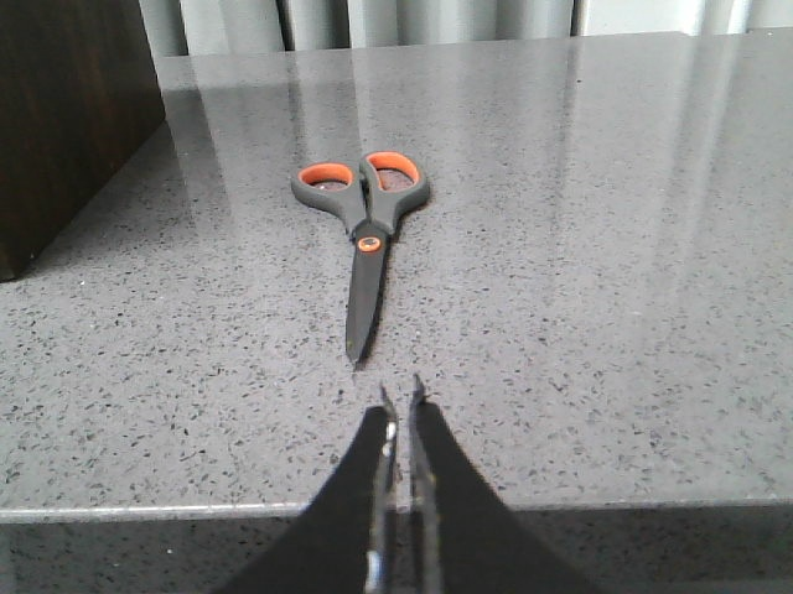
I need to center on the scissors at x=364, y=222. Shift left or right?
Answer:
left
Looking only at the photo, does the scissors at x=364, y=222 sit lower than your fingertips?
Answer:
no
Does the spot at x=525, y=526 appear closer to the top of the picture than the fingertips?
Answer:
no
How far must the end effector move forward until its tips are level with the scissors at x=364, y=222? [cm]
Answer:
20 cm
